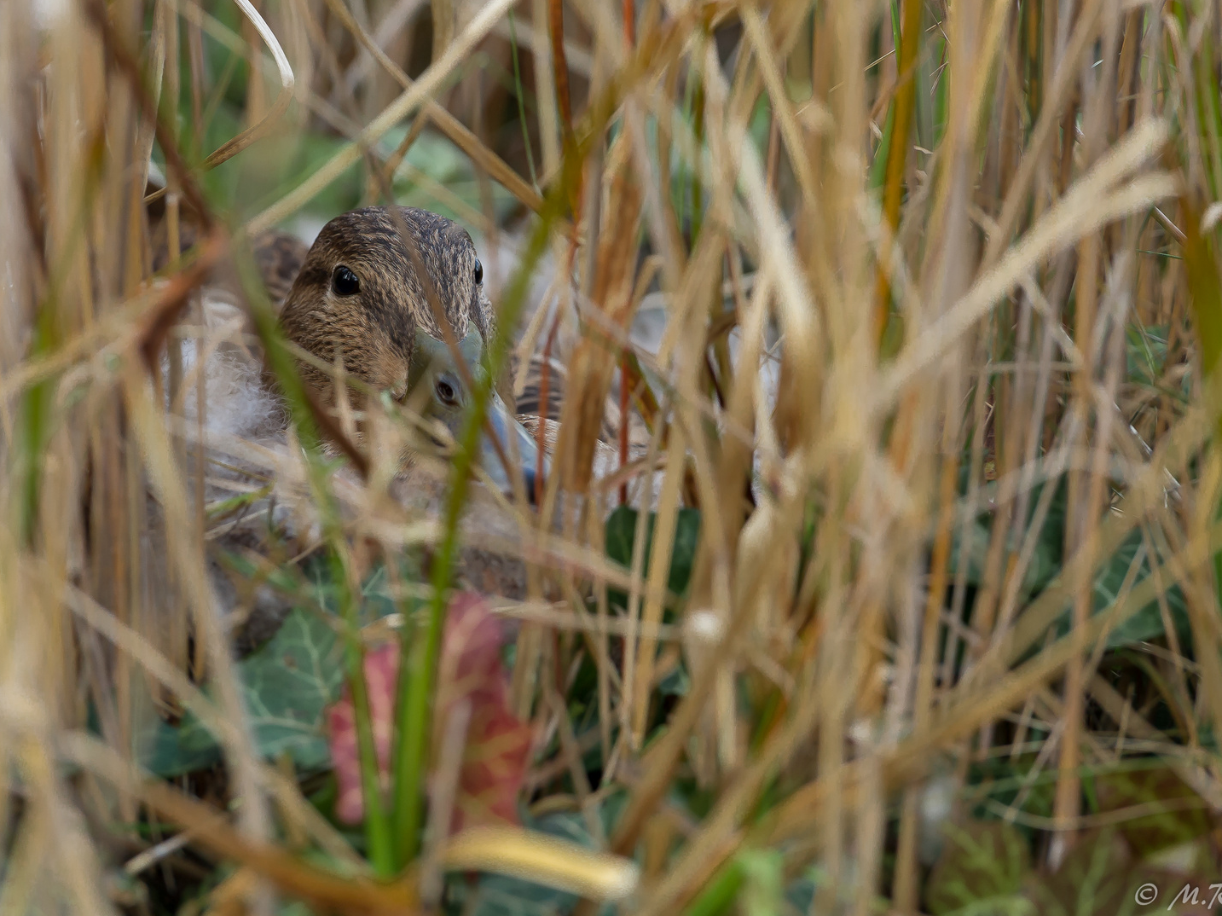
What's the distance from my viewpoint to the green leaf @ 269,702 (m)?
around 0.47 m
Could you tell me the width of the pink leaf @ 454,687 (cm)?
around 5 cm
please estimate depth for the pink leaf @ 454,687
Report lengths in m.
around 0.44 m
